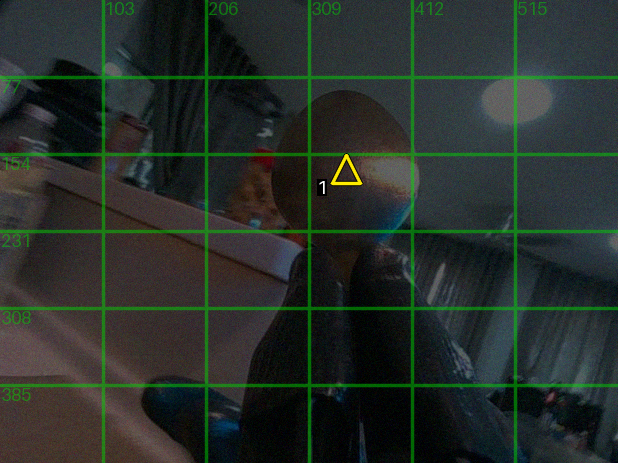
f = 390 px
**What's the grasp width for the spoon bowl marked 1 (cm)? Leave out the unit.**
4.3

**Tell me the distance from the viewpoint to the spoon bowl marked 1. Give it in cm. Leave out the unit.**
10.4

